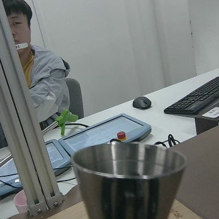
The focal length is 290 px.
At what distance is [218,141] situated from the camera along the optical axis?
0.679 m

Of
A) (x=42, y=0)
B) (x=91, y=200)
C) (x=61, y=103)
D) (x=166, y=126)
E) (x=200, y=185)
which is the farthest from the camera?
(x=42, y=0)

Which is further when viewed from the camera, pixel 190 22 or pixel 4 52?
pixel 190 22

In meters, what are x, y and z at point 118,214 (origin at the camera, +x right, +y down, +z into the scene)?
(0.006, 0.064, 0.177)

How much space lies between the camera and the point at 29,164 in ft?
1.726

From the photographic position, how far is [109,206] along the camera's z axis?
180 millimetres

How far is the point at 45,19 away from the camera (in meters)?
2.364

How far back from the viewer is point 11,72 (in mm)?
481

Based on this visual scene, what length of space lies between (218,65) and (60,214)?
2.176 metres

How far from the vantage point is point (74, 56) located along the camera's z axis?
8.320 feet

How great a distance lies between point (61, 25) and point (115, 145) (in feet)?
7.603

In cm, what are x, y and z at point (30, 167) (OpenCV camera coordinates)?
(-14.6, 10.7, 52.7)

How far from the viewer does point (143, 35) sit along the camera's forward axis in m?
2.476

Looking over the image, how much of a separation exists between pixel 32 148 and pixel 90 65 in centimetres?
215.2

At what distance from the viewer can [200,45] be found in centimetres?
225.7

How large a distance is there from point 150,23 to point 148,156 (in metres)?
2.349

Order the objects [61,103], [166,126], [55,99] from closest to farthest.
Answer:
[166,126] < [55,99] < [61,103]

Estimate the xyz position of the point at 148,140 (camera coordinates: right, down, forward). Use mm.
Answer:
(133, 105, 985)

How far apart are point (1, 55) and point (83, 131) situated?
0.670 metres

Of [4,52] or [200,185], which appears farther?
[200,185]

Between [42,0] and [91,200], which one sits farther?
[42,0]

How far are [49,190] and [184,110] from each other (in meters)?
0.702

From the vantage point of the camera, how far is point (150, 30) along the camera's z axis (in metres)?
2.470
